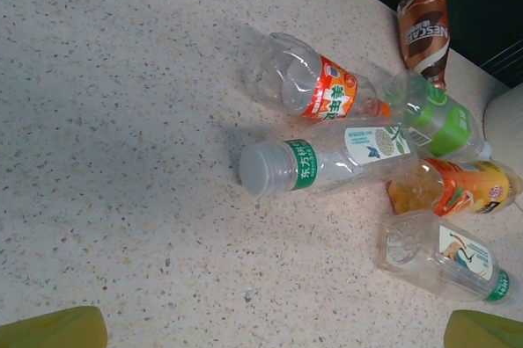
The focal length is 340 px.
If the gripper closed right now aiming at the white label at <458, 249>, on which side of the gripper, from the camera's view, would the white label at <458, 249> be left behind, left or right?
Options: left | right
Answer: right
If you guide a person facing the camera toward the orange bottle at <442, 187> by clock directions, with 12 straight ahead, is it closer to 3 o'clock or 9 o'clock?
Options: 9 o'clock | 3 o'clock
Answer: 9 o'clock
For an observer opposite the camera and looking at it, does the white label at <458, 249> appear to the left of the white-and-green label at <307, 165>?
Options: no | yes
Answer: yes
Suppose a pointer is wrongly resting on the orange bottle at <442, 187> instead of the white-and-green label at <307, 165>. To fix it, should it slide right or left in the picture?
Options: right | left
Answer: left
